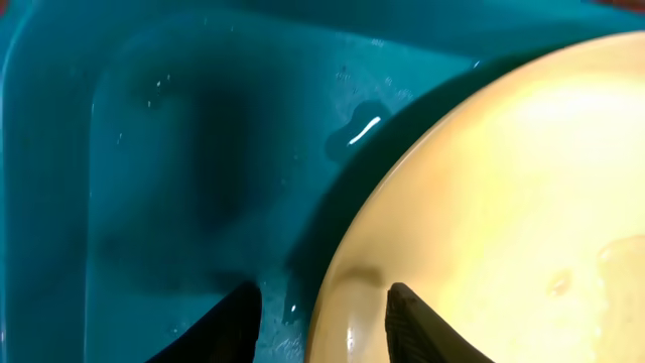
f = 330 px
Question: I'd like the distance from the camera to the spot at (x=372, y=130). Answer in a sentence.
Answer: From the viewpoint of this photo, the spot at (x=372, y=130) is 9.8 cm away.

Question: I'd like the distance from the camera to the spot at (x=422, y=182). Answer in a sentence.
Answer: From the viewpoint of this photo, the spot at (x=422, y=182) is 9.7 cm away.

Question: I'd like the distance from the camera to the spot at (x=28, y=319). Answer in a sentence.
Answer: From the viewpoint of this photo, the spot at (x=28, y=319) is 8.8 cm away.

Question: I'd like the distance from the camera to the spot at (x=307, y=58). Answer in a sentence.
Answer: From the viewpoint of this photo, the spot at (x=307, y=58) is 9.2 cm away.

